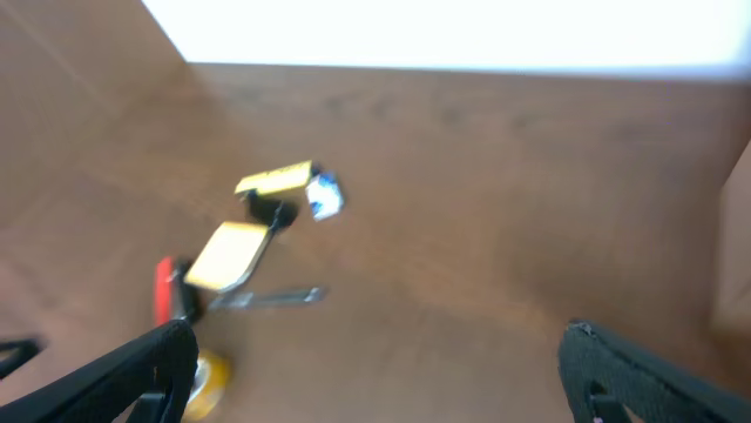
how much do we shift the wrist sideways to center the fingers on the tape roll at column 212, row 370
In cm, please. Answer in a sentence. The horizontal offset in the image from the tool tip to the tape roll at column 212, row 370 is 15.5 cm to the left.
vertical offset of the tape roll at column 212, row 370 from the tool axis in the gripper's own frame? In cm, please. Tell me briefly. It's 22.3 cm down.
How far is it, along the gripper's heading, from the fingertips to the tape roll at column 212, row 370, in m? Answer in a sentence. Measured along the approach axis, the fingertips are short of the tape roll at column 212, row 370 by 0.196 m.
